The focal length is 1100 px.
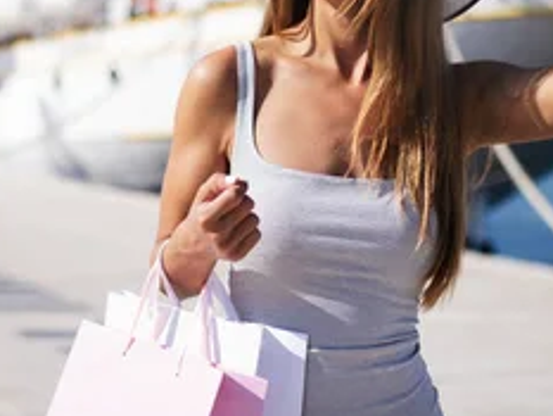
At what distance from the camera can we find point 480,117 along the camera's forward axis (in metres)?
1.84

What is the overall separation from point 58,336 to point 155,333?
4.72m

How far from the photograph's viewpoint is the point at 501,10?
13391 mm

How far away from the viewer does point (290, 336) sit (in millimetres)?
1520

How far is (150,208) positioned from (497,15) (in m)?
4.69

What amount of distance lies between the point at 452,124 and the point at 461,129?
71mm

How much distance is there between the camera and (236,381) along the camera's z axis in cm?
146

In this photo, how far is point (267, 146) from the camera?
65.8 inches

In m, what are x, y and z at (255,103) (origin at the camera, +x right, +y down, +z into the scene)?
(-0.03, -0.16, 1.71)

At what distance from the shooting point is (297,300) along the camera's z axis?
5.33ft

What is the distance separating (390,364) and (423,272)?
0.50ft

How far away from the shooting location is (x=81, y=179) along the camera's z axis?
65.9 feet

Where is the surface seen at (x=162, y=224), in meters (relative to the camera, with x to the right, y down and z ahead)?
(-0.18, 0.03, 1.72)

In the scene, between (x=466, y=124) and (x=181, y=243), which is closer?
(x=181, y=243)

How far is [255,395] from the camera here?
4.82ft

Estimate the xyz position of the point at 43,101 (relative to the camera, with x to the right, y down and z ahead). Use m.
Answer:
(-4.60, -2.12, 21.40)

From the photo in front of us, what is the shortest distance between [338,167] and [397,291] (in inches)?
8.1

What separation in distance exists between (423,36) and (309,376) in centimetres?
56

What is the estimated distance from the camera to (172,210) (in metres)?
1.71
